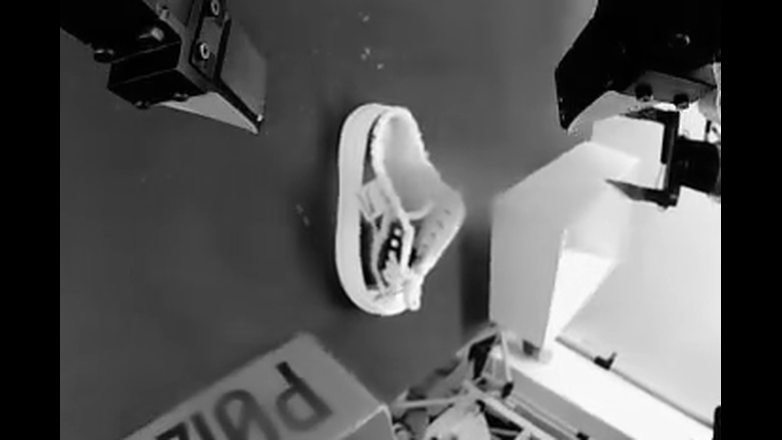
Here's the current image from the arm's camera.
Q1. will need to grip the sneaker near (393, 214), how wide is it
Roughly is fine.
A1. Just about 14 centimeters.

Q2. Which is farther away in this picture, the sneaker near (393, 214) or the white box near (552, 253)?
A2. The white box is the farther one.

